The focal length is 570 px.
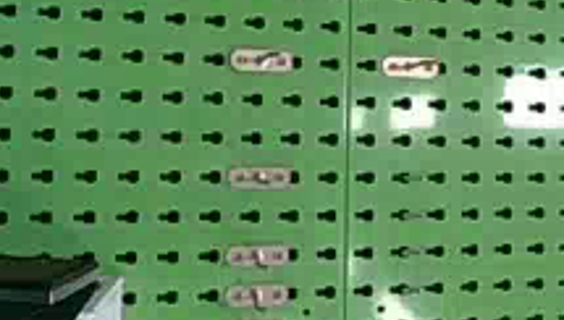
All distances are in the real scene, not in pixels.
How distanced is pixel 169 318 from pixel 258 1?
16.19 inches

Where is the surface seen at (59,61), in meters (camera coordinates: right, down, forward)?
(-0.266, -0.120, 0.706)

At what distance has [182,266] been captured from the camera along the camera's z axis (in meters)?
0.730

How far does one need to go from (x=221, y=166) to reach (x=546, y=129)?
0.449 m

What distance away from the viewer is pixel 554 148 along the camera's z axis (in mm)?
761

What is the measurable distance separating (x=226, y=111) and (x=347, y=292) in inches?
11.05

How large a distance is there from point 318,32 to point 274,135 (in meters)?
0.145

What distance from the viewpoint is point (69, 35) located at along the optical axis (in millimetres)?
707

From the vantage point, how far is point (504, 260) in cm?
76.3

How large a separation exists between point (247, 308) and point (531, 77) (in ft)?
1.611

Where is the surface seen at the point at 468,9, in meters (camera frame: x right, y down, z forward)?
(0.256, -0.207, 0.742)

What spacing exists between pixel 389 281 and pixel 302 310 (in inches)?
4.66

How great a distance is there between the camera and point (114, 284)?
0.691 metres

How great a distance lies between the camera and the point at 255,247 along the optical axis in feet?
2.411

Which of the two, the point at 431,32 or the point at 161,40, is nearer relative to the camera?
the point at 161,40

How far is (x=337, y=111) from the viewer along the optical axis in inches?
28.93

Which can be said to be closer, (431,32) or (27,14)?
(27,14)

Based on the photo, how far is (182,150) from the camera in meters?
0.723

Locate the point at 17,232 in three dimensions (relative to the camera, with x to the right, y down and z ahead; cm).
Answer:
(-30.9, 8.3, 71.4)

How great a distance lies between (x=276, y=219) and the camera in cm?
73.6

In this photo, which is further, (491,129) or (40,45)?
(491,129)
